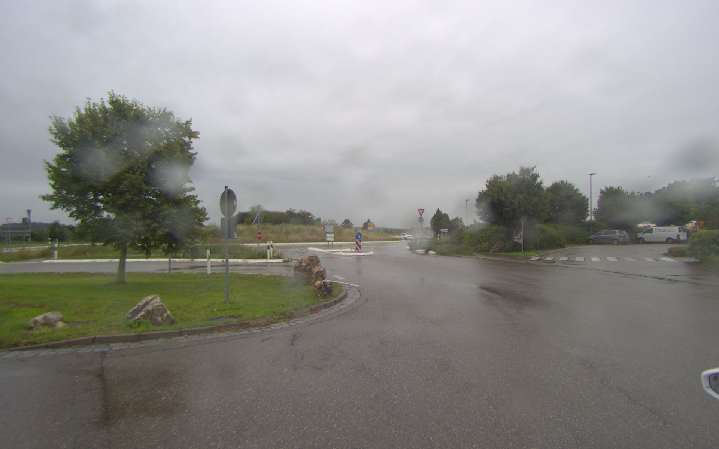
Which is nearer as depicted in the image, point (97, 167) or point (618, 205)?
point (97, 167)

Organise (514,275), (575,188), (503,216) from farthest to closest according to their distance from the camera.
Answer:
(575,188) > (503,216) > (514,275)

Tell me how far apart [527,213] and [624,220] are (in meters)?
27.4

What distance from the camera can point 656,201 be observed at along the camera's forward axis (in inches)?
1903

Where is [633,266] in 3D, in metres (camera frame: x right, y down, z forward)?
(11.33, 1.59, 15.39)

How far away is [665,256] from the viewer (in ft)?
63.6

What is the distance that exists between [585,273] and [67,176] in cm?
1757

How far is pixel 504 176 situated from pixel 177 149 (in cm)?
3032

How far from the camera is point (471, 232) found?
3353cm

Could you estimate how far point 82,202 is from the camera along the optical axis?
1100cm

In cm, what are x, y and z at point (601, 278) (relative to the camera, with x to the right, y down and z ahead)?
(767, 160, 1180)

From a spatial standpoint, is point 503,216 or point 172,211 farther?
point 503,216

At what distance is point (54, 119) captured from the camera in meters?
9.58

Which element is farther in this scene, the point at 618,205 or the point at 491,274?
the point at 618,205

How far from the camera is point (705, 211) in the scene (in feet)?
68.5

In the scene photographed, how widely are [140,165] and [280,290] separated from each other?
18.2 ft

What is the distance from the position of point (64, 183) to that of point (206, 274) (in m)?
6.28

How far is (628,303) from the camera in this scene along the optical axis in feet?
25.7

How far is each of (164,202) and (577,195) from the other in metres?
45.5

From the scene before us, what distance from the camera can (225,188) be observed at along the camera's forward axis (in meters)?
8.02

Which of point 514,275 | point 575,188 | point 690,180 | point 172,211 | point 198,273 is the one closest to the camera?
point 172,211

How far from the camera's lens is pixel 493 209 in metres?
29.1

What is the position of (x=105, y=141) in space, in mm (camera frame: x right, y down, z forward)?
(-7620, -2444, 10943)
